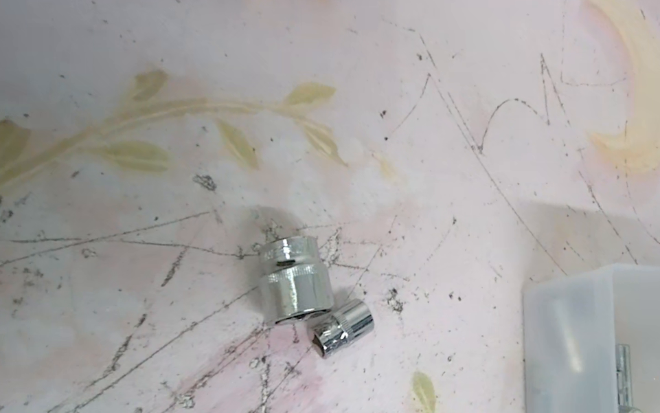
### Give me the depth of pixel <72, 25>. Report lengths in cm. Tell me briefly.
Along the camera's viewing axis, pixel <72, 25> is 22.1 cm out.

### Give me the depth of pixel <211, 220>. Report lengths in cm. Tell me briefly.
Along the camera's viewing axis, pixel <211, 220> is 22.5 cm out.

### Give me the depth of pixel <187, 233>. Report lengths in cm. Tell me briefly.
Along the camera's viewing axis, pixel <187, 233> is 22.0 cm out.

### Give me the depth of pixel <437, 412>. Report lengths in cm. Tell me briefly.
Along the camera's viewing axis, pixel <437, 412> is 24.8 cm out.

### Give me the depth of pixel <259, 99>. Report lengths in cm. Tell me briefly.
Along the camera's viewing axis, pixel <259, 99> is 24.5 cm out.

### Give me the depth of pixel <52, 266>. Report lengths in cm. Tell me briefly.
Along the camera's viewing axis, pixel <52, 266> is 20.1 cm out.

